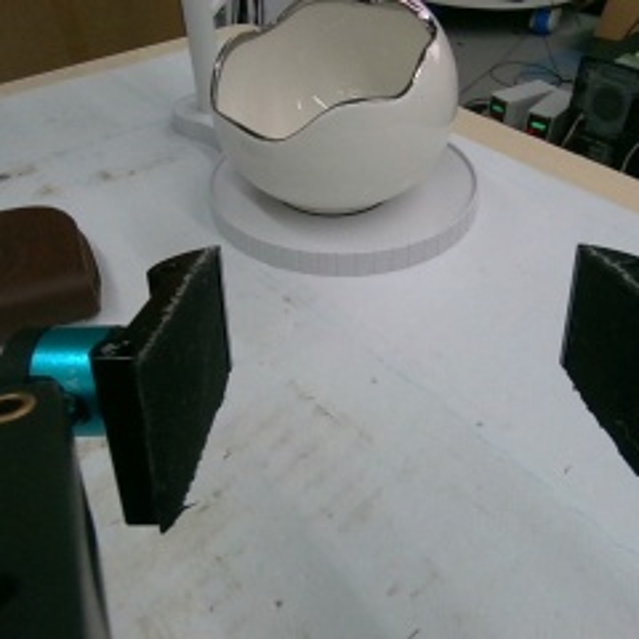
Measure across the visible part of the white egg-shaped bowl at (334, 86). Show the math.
Real size ≈ 13.2 cm
Opposite edges: (214, 106), (456, 106)
Size in pixels = 456 - 214 = 242 px
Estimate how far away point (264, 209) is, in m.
0.339
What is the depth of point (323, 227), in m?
0.323
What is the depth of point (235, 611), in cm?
18.7
